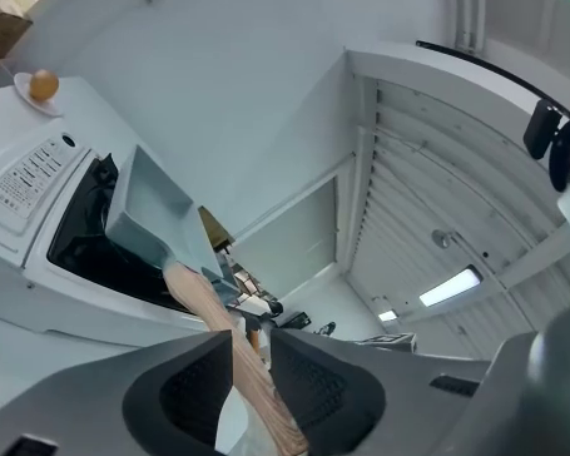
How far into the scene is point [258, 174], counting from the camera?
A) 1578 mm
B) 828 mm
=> A) 1578 mm
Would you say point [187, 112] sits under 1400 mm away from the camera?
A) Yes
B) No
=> A) Yes
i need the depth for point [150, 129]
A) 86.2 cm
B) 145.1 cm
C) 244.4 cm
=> A) 86.2 cm
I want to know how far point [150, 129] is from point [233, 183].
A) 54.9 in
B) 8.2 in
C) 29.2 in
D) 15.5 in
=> C) 29.2 in
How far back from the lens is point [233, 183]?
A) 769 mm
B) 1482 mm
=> B) 1482 mm
